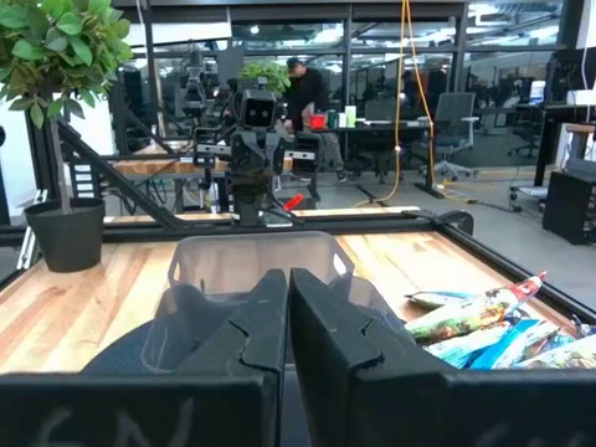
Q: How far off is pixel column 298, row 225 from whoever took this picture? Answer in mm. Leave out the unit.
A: 797
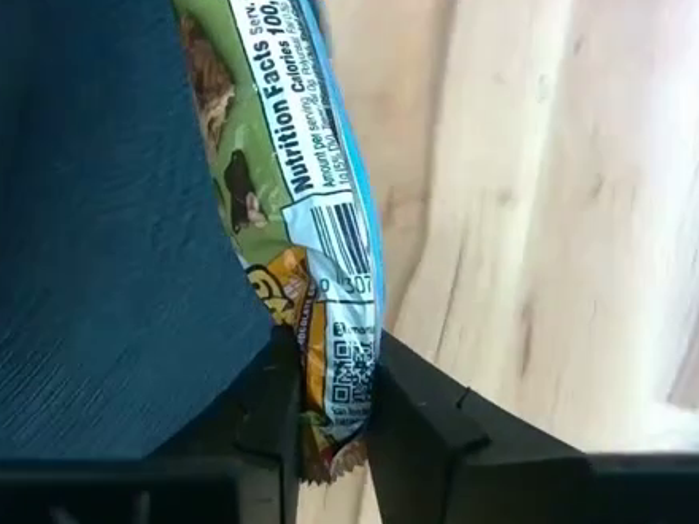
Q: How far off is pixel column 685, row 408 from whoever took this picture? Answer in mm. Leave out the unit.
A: 162
